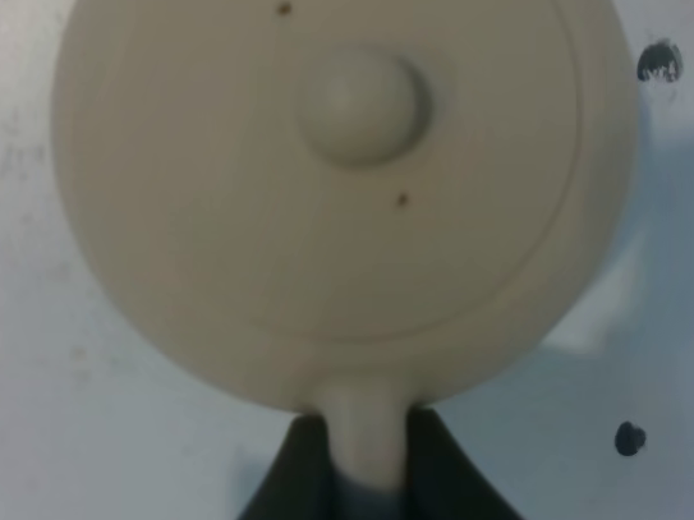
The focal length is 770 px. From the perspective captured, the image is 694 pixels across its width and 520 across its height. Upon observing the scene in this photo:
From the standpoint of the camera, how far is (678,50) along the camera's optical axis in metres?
0.171

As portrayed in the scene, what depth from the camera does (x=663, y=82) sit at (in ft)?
0.563

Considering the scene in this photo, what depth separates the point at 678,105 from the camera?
0.173 metres

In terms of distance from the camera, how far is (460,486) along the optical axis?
93 mm

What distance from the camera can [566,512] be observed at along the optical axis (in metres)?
0.189

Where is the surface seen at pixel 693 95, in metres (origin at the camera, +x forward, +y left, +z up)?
(0.173, -0.076, 0.036)

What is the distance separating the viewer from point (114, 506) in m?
0.173

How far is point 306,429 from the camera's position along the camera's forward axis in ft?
0.360

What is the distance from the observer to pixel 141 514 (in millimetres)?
174

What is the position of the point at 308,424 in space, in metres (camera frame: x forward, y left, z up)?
(0.112, 0.006, -0.024)

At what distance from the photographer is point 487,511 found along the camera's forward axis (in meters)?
0.087
